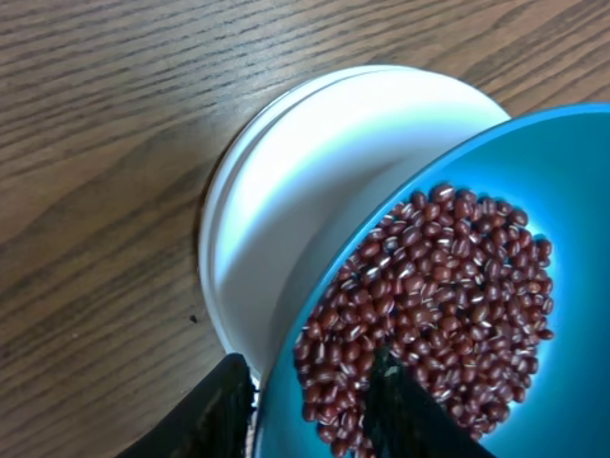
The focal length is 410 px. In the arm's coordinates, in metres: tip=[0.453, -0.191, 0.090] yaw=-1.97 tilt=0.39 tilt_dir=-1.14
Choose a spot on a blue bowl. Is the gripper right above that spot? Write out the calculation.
Blue bowl: pixel (608, 169)
Where the gripper would land: (275, 304)
Gap right in the picture ≈ 0.094 m
Gap up in the picture ≈ 0.047 m
Picture right, in the arm's axes = (cos(yaw), sin(yaw)) = (cos(-1.97), sin(-1.97)) = (-0.389, -0.921)
Picture up, in the arm's axes = (-sin(yaw), cos(yaw)) = (0.921, -0.389)
Move = gap right × picture right + gap up × picture up = 0.094 × (-0.389, -0.921) + 0.047 × (0.921, -0.389) = (0.007, -0.105) m
Target = tip + move = (0.453, -0.191) + (0.007, -0.105) = (0.460, -0.296) m
Distance to move = √(0.007² + (-0.105)²) = 0.105 m
Lined up (within 0.02 m)? 0.105 ≥ 0.02, so no
